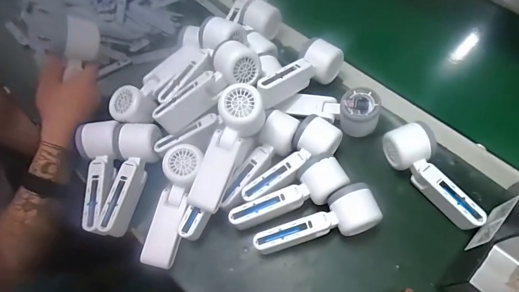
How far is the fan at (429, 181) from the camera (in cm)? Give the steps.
Edges: (398, 127), (467, 230)
Real size ≈ 16.9 cm
Apparent size = sqrt((467 - 398)^2 + (230 - 127)^2) = 124 px
Focal length ≈ 310 px
Depth = focal length * real size / apparent size = 310 * 16.9 / 124 = 42.2 cm
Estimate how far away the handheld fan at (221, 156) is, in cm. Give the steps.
Edges: (249, 84), (210, 212)
Real size ≈ 17.6 cm
Apparent size = sqrt((249 - 210)^2 + (212 - 84)^2) = 134 px
Depth = focal length * real size / apparent size = 310 * 17.6 / 134 = 40.7 cm
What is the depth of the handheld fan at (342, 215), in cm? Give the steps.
Edges: (258, 252), (373, 194)
Real size ≈ 17.1 cm
Apparent size = sqrt((373 - 258)^2 + (252 - 194)^2) = 129 px
Depth = focal length * real size / apparent size = 310 * 17.1 / 129 = 41.1 cm
